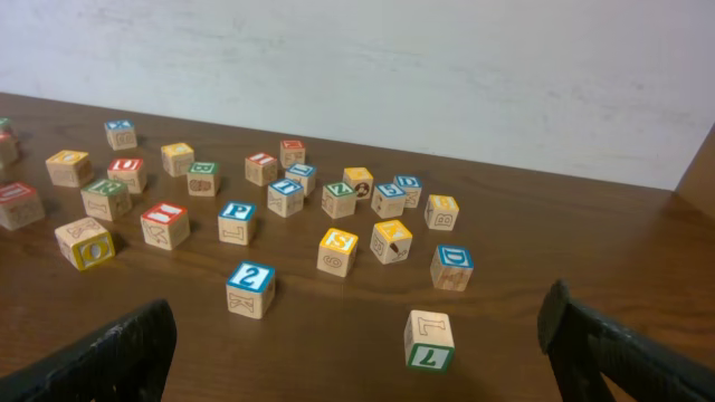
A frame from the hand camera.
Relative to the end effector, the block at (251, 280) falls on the left.
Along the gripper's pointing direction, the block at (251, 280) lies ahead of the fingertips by 15.9 centimetres.
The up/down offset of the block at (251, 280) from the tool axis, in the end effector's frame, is 10.4 centimetres down.
